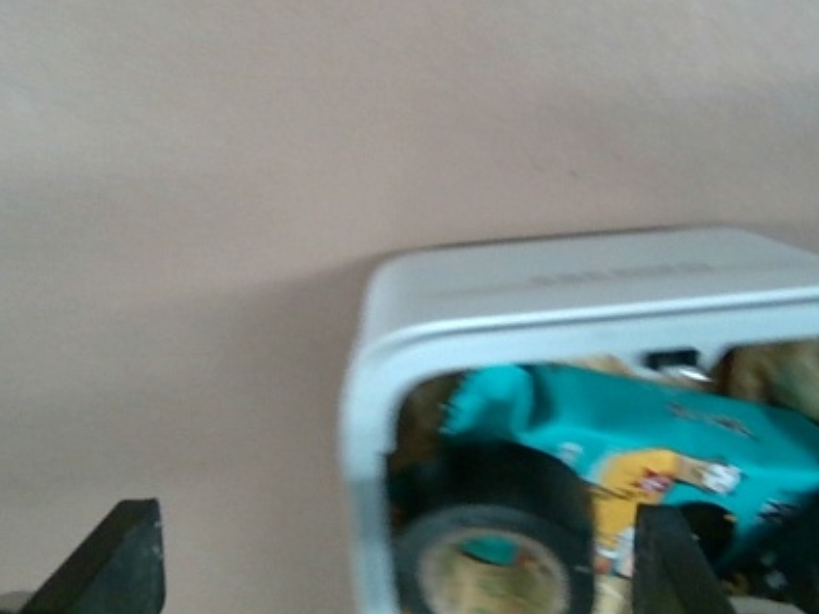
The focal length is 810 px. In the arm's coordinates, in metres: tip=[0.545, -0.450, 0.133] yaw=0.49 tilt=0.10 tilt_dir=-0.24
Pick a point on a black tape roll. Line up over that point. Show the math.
Black tape roll: pixel (494, 548)
Spot straight below the gripper: (397, 532)
Error right in the picture ≈ 0.022 m
Error up in the picture ≈ -0.007 m
Picture right, in the arm's axes = (cos(yaw), sin(yaw)) = (cos(0.49), sin(0.49)) = (0.882, 0.471)
Picture up, in the arm's axes = (-sin(yaw), cos(yaw)) = (-0.471, 0.882)
Move = error right × picture right + error up × picture up = 0.022 × (0.882, 0.471) + (-0.007) × (-0.471, 0.882) = (0.023, 0.004) m
New position = tip + move = (0.545, -0.450) + (0.023, 0.004) = (0.568, -0.446) m
Length of the move = √(0.023² + 0.004²) = 0.023 m
Already lined up (within 0.02 m)? 0.023 ≥ 0.02, so no
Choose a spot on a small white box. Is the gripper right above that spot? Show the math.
Small white box: pixel (712, 293)
Spot straight below the gripper: (397, 532)
Error right in the picture ≈ 0.072 m
Error up in the picture ≈ 0.049 m
Picture right, in the arm's axes = (cos(yaw), sin(yaw)) = (cos(0.49), sin(0.49)) = (0.882, 0.471)
Picture up, in the arm's axes = (-sin(yaw), cos(yaw)) = (-0.471, 0.882)
Move = error right × picture right + error up × picture up = 0.072 × (0.882, 0.471) + 0.049 × (-0.471, 0.882) = (0.040, 0.077) m
New position = tip + move = (0.545, -0.450) + (0.040, 0.077) = (0.585, -0.373) m
Length of the move = √(0.040² + 0.077²) = 0.087 m
Lined up (within 0.02 m)? 0.087 ≥ 0.02, so no
